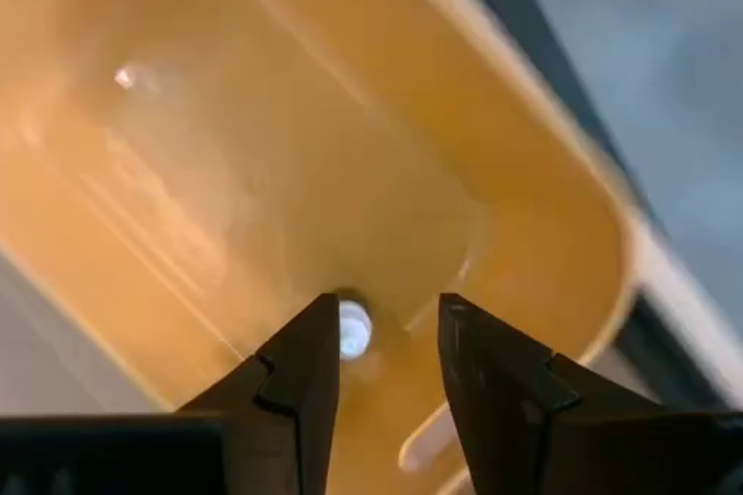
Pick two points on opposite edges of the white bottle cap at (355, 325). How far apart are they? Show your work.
Physical span ≈ 2.3 cm
Edges: (355, 301), (357, 357)
Apparent span = √((357 − 355)² + (357 − 301)²) = 56 px
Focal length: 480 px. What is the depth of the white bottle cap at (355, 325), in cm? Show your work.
Depth = focal length × physical span ÷ apparent span = 480 × 2.3 ÷ 56 = 19.7 cm
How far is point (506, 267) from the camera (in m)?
0.193
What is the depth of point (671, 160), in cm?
87.4
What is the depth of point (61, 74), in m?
0.182
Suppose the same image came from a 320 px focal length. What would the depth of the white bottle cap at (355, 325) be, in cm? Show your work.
Depth = focal length × physical span ÷ apparent span = 320 × 2.3 ÷ 56 = 13.1 cm
